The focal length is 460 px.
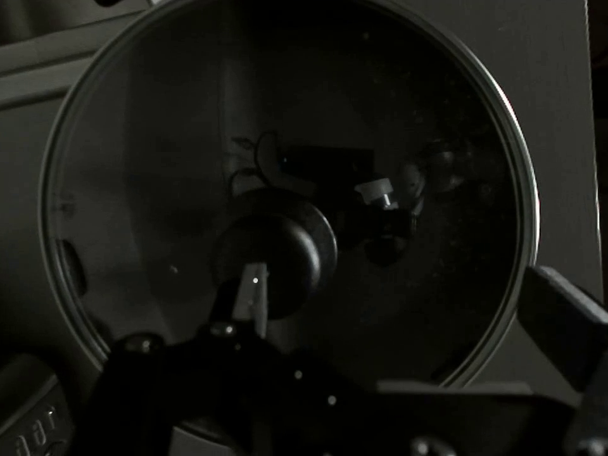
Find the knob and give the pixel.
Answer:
[283,254]

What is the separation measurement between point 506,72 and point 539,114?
0.036 meters

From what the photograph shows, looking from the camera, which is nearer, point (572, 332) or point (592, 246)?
point (572, 332)

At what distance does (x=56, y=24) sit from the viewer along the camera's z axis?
34.8cm

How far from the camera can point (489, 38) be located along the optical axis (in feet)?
1.023

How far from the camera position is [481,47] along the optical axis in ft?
1.027

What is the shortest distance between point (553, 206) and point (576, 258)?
0.043 metres

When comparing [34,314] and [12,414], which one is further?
[34,314]

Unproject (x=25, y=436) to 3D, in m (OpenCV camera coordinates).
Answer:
(-0.191, 0.143, 0.319)

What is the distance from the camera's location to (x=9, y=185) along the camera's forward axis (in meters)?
0.366

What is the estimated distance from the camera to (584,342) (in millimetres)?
124

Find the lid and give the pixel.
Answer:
[328, 94]

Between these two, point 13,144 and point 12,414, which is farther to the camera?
point 13,144

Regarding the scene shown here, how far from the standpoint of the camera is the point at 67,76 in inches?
13.51

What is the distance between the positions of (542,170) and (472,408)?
0.928ft

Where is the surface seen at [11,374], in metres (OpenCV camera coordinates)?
(-0.212, 0.106, 0.336)

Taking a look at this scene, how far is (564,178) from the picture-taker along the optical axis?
32.3 centimetres

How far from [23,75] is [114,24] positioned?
8.1 cm

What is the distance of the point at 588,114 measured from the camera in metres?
0.314
